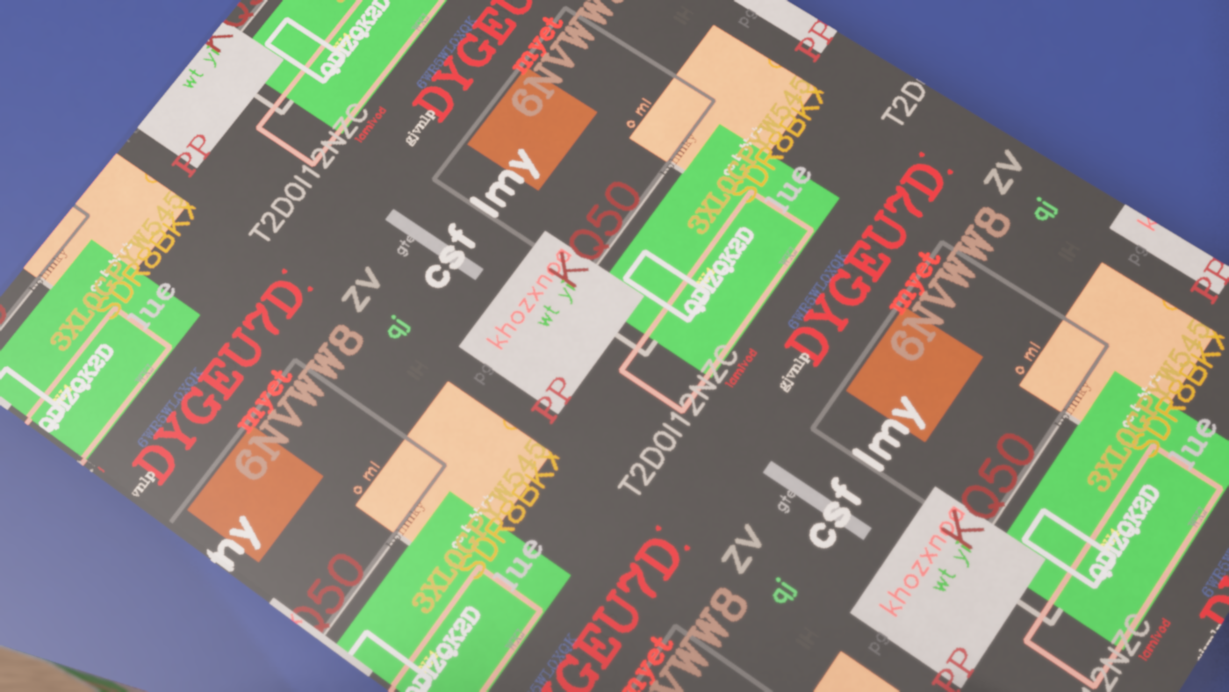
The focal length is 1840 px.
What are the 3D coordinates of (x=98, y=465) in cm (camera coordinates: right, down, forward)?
(-7.9, 1.8, 28.2)

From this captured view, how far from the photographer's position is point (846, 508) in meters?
0.272

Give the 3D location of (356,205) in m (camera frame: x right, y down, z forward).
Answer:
(-0.041, -0.022, 0.291)

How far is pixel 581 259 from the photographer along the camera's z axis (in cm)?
28.6

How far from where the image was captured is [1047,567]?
26.8cm

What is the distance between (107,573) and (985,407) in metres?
0.139

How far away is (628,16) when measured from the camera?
0.297m

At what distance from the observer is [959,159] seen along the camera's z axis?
0.286 meters

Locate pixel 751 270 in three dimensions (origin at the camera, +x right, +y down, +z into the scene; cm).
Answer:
(2.1, -1.2, 28.3)

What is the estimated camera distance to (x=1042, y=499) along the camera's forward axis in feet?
0.888

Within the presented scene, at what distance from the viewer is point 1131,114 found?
30.1 centimetres

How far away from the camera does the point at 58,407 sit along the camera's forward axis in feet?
0.934

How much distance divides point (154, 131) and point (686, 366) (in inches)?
3.72

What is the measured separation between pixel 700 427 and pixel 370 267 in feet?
0.189

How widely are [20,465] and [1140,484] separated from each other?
6.88 inches

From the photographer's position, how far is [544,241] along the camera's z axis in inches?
11.30

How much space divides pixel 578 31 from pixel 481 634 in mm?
97

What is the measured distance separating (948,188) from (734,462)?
0.054 m
